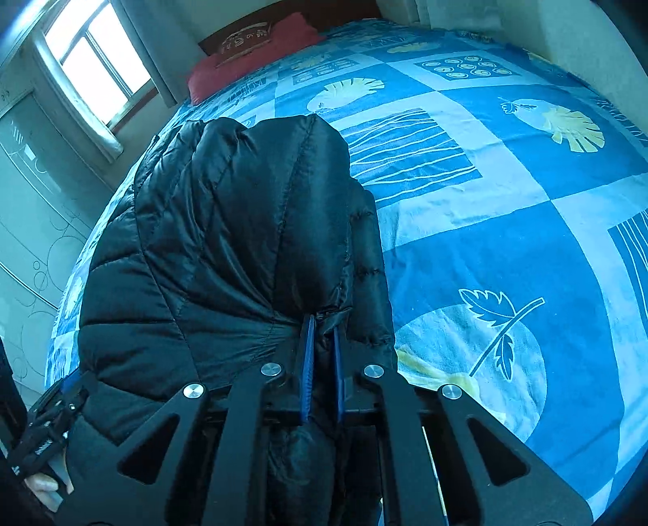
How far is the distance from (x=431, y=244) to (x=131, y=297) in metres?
0.20

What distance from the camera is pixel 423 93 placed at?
0.26 meters

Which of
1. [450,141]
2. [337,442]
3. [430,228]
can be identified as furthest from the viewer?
[450,141]

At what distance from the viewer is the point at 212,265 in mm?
137

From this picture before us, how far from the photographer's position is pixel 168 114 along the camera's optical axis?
139.8cm

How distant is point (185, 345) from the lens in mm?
127

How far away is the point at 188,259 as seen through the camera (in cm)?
13.7

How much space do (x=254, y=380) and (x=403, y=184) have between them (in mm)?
179

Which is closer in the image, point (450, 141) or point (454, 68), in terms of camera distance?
point (450, 141)

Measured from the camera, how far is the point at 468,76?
25.8 cm

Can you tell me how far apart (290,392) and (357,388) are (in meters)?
0.02

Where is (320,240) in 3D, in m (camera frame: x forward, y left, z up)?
(0.128, 0.002, 0.011)

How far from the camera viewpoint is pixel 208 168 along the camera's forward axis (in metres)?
0.14

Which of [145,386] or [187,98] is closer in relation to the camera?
[145,386]

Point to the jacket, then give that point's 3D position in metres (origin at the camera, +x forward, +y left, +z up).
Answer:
(243, 227), at (0.135, 0.046, 0.019)

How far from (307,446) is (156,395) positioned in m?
0.10

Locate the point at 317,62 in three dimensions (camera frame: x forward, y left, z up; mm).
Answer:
(557, 20, 580)

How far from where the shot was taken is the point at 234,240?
136 mm
